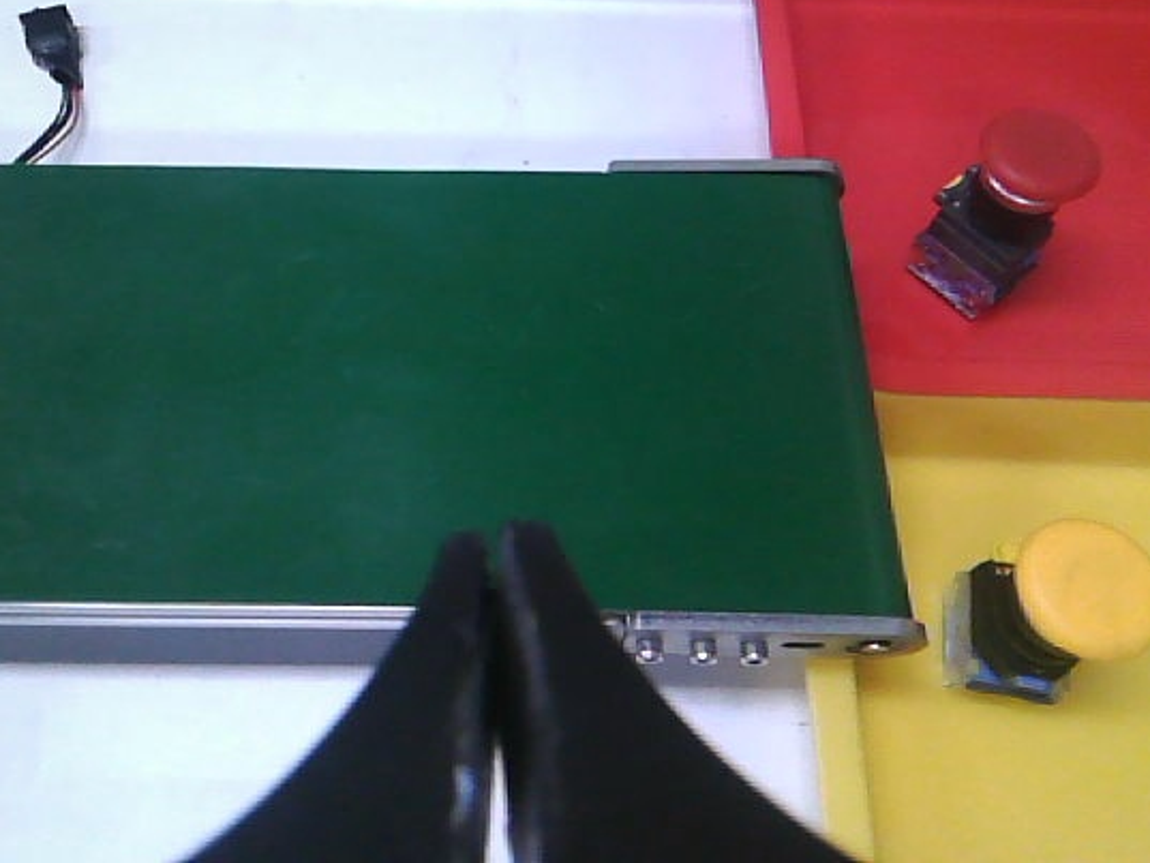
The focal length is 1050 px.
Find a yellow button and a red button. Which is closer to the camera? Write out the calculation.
Yellow button: pixel (1088, 589), depth ≈ 27.7 cm
Red button: pixel (1041, 161), depth ≈ 34.7 cm
Comparison: 27.7 < 34.7
Closer to the camera: yellow button
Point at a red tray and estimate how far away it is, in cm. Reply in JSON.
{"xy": [917, 16], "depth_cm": 48.5}
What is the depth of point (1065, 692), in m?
0.337
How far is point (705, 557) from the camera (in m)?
0.292
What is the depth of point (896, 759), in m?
0.328
